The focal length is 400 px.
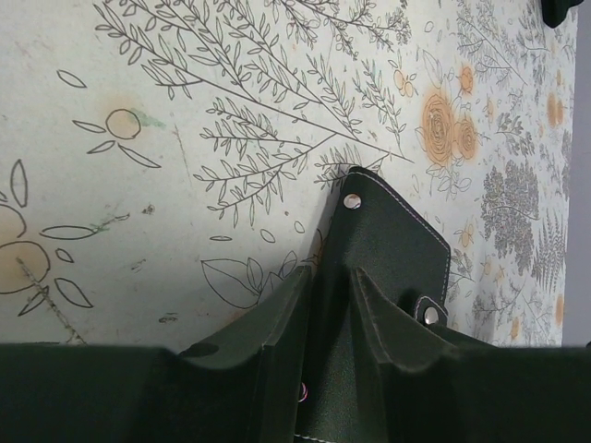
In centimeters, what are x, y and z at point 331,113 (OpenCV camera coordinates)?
(1.5, -4.4, 16.3)

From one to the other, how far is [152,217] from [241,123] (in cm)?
4.2

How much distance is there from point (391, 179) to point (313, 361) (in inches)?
3.84

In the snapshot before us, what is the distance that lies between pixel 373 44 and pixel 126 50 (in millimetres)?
115

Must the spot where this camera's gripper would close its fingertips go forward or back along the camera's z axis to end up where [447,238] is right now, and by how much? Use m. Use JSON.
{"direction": "forward", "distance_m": 0.088}

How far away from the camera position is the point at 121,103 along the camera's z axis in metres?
0.107

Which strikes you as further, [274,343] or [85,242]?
[85,242]

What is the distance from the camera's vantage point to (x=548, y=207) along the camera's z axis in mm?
409

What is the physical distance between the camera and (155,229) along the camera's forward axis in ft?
0.372

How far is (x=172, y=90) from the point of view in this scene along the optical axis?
0.116 metres

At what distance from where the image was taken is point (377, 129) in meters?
0.185

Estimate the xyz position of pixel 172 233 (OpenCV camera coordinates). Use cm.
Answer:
(-3.5, 0.3, 11.7)

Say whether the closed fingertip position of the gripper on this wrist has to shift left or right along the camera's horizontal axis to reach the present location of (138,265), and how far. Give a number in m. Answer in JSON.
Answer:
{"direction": "left", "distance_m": 0.054}

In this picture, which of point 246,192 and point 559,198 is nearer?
point 246,192

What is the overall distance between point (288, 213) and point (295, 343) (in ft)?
0.159

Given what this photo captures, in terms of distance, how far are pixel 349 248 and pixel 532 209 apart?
11.72 inches

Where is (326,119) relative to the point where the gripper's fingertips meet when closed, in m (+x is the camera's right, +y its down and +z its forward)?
(0.000, -0.061, 0.012)

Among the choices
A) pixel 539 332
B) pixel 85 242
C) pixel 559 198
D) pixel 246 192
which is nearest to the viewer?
pixel 85 242

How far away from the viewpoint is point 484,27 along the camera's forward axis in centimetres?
27.5

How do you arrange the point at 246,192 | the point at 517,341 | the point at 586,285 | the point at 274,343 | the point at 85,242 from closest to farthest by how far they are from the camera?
1. the point at 274,343
2. the point at 85,242
3. the point at 246,192
4. the point at 517,341
5. the point at 586,285

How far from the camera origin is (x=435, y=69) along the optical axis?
0.734 feet

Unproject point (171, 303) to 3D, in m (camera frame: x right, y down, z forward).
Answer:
(-0.035, 0.023, 0.117)

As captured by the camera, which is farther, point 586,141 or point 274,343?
point 586,141

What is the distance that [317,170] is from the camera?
157 mm

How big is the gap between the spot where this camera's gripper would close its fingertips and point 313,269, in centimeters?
0.9

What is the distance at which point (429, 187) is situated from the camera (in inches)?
8.70

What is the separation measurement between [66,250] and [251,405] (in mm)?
64
